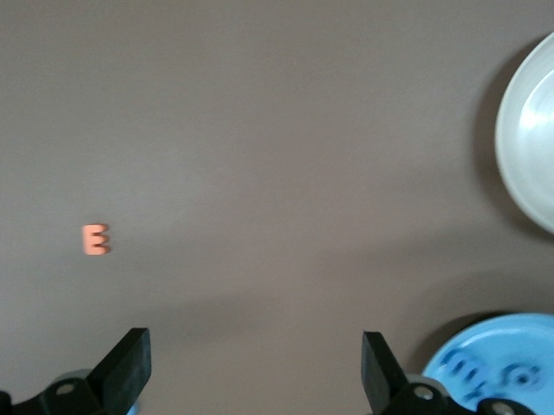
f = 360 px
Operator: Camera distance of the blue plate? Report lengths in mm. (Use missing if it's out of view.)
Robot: The depth is 337 mm.
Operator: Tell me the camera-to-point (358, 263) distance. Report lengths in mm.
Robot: About 354 mm from the camera.
